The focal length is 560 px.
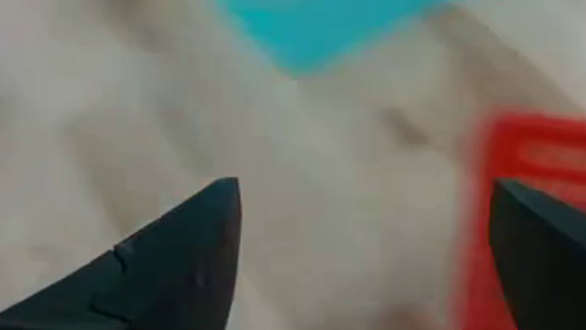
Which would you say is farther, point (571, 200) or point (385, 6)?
point (385, 6)

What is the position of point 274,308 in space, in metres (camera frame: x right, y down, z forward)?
(-0.007, 0.055, 0.226)

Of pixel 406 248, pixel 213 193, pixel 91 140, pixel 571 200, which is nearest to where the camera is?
pixel 213 193

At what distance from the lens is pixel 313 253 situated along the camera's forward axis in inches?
8.99

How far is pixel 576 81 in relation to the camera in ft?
0.739

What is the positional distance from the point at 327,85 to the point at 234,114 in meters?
0.044

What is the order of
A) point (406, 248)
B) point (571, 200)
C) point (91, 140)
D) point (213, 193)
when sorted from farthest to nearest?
1. point (91, 140)
2. point (406, 248)
3. point (571, 200)
4. point (213, 193)

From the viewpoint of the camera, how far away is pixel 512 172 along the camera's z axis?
0.186 meters

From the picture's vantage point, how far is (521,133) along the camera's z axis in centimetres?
18.5

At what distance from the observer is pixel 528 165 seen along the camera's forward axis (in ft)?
0.608

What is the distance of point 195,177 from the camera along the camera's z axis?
0.813 feet

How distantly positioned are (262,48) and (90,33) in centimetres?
9.1

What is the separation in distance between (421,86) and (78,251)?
0.164m

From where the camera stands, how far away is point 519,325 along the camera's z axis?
0.095m

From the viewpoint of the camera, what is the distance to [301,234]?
9.11 inches

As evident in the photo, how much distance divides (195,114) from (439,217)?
11.6 cm

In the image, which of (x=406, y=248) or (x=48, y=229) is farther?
(x=48, y=229)

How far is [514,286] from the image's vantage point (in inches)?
3.78

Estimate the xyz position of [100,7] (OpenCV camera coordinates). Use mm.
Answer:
(-98, -81, 285)

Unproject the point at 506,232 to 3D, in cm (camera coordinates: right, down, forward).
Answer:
(3.8, 1.2, 9.8)

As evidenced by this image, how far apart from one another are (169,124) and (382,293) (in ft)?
0.392

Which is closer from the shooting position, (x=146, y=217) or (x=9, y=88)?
(x=146, y=217)

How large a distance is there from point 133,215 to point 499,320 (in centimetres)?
15.4
